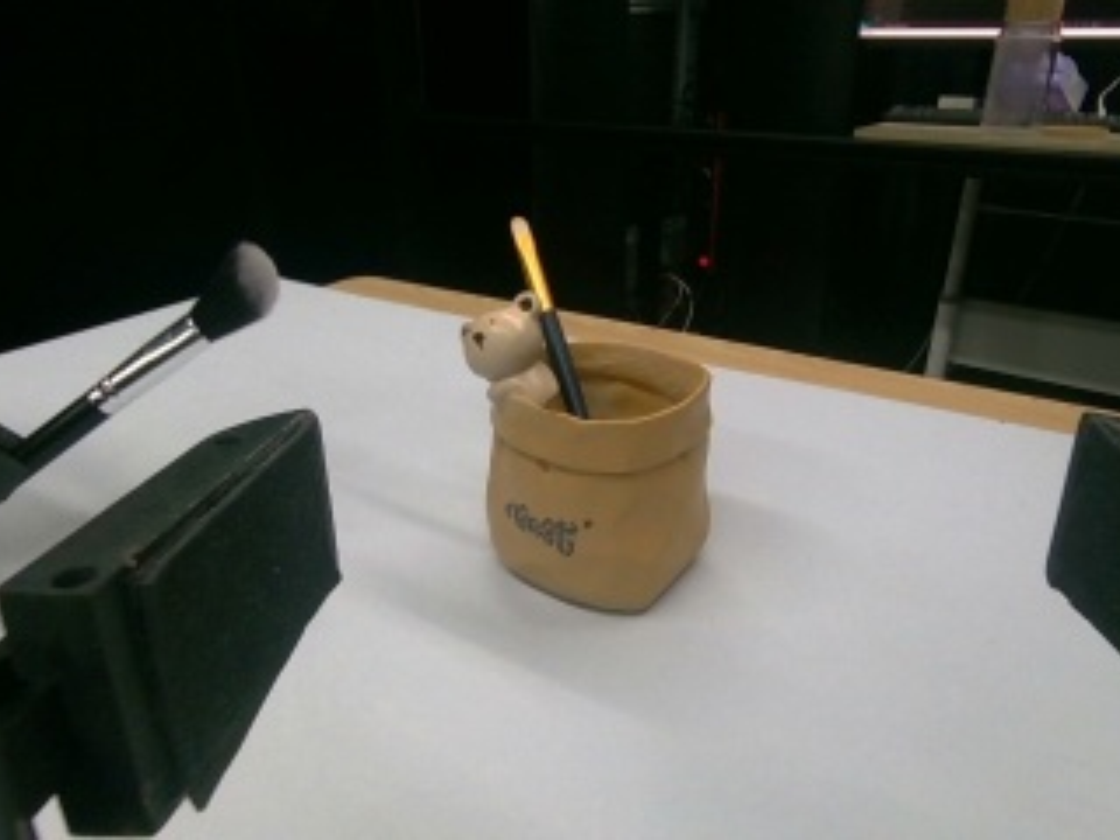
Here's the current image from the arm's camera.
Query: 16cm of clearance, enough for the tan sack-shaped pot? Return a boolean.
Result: true
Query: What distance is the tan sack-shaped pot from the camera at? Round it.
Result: ~25cm
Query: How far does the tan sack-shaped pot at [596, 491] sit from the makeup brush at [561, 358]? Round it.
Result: ~6cm
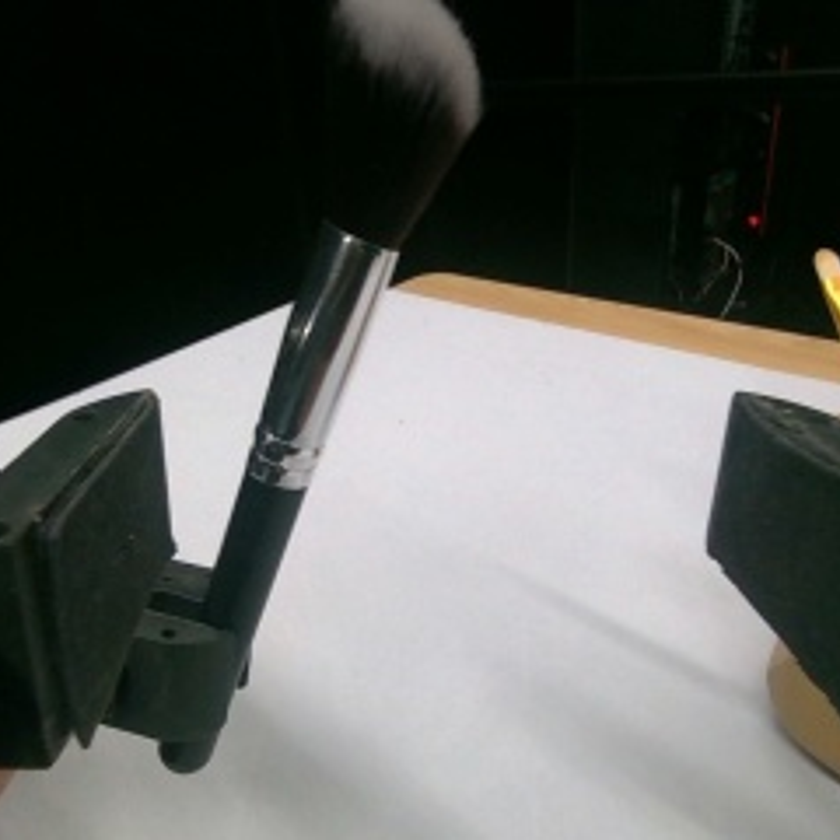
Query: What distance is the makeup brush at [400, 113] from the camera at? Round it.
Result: ~11cm
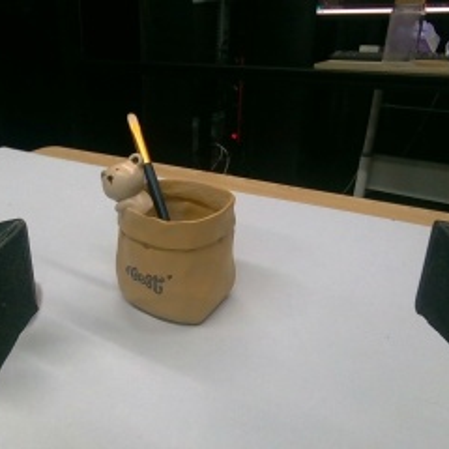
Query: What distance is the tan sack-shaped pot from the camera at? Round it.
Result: ~25cm
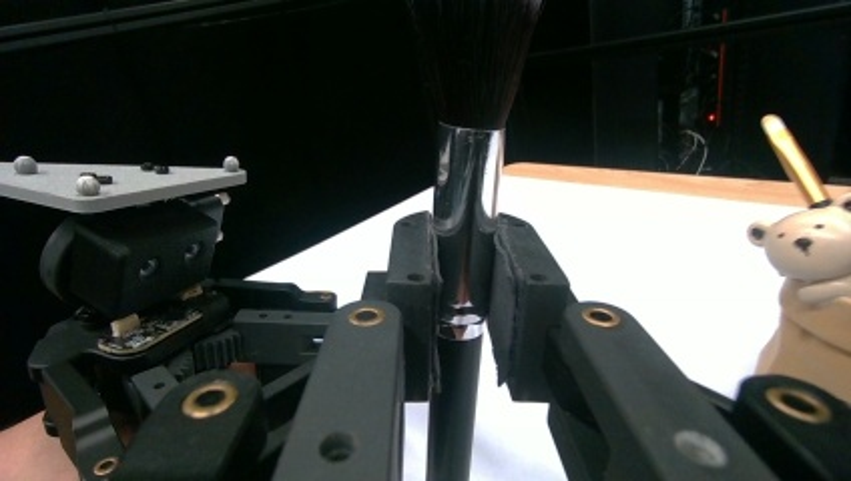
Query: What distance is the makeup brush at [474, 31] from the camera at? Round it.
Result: ~7cm
